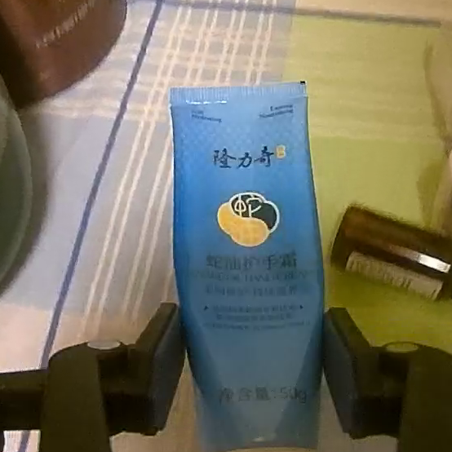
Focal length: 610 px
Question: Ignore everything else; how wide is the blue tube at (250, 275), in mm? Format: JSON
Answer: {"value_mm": 36}

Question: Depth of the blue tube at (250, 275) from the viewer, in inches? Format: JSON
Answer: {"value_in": 5.8}

